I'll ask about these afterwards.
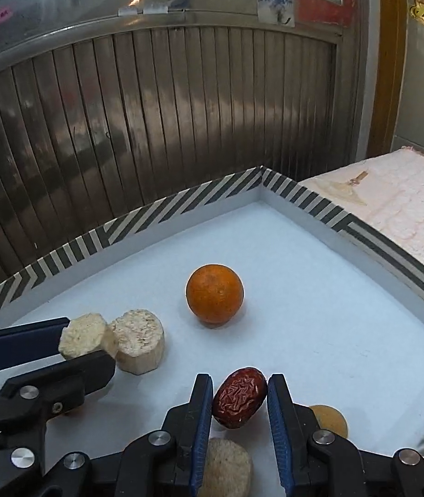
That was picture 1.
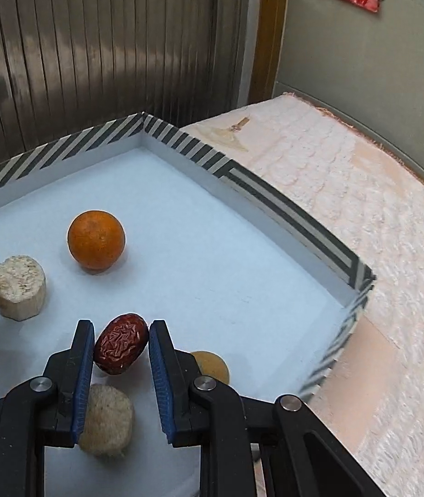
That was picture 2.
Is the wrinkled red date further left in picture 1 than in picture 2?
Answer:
No.
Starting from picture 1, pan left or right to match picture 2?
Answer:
Right.
